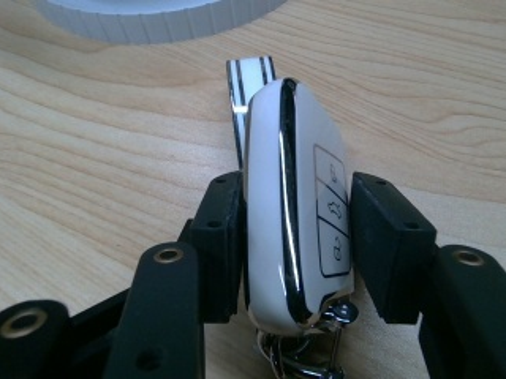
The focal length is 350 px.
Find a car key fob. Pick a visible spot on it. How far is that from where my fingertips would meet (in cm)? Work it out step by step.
Where the fingertips would meet: at (297, 209), depth ≈ 11.2 cm
Car key fob: at (299, 262), depth ≈ 7.2 cm
Ahead = object depth − fingertip depth = 7.2 − 11.2 = -4.0 cm
Right of the fingertips ≈ -0.3 cm
Down from the fingertips ≈ 0.9 cm
Straight-line distance = √(ahead² + right² + down²) = √((-4.0)² + (-0.3)² + 0.9²) = 4.1 cm
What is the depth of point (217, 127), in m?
0.136
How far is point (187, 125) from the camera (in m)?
0.137
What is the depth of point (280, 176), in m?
0.079
